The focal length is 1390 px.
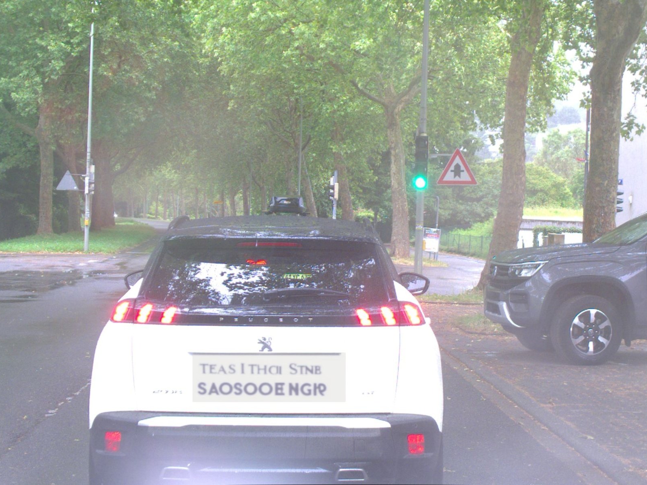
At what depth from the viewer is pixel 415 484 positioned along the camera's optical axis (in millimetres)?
6349

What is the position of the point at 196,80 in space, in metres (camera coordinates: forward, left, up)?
(74.61, 6.84, 8.65)

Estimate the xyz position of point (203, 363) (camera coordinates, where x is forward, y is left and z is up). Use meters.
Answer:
(6.34, 0.55, -0.55)

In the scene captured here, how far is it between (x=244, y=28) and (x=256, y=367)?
40.1 m

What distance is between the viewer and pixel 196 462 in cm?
629

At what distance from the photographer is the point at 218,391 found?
6162mm

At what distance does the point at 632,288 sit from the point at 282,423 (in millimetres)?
9193

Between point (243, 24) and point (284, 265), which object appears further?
point (243, 24)

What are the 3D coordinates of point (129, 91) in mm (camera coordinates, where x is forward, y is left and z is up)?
(68595, 9587, 7426)

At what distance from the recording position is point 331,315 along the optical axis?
6362mm

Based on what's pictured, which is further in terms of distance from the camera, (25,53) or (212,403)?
(25,53)

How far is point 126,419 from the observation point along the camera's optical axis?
6.42m

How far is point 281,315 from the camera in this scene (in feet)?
20.8

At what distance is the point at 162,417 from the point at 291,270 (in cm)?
89

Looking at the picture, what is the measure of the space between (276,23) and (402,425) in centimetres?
4289

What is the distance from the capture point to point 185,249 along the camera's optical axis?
658 cm

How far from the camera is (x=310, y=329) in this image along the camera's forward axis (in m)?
6.32

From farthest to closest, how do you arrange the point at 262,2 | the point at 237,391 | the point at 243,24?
the point at 243,24, the point at 262,2, the point at 237,391

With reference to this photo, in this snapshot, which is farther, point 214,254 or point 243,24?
point 243,24

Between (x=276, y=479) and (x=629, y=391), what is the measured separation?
23.7 feet

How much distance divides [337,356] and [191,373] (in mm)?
671

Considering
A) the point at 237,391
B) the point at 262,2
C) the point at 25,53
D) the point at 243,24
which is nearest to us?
the point at 237,391

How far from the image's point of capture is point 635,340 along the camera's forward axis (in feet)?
49.1
